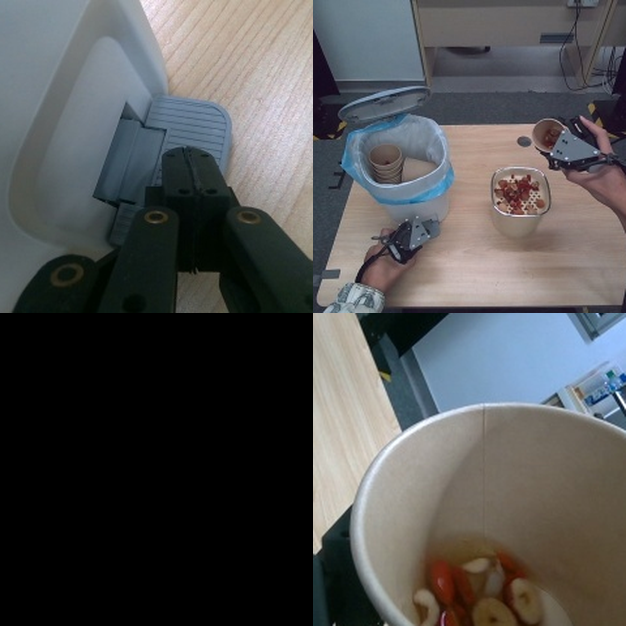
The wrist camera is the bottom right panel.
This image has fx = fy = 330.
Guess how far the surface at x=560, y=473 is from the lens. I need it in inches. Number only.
4.2

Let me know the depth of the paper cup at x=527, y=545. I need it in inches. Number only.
5.1

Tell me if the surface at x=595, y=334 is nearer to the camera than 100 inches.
yes

